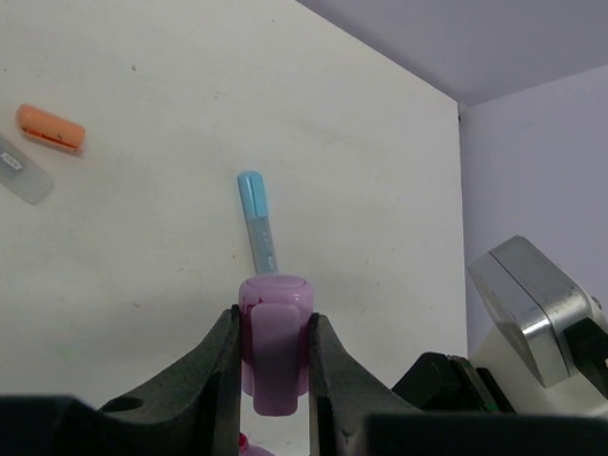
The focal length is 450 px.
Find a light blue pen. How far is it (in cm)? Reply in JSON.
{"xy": [249, 180], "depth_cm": 43.4}
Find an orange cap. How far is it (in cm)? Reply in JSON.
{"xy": [45, 128], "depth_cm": 30.2}
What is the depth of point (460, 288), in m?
0.78
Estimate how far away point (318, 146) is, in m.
0.53
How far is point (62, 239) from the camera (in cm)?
32.4
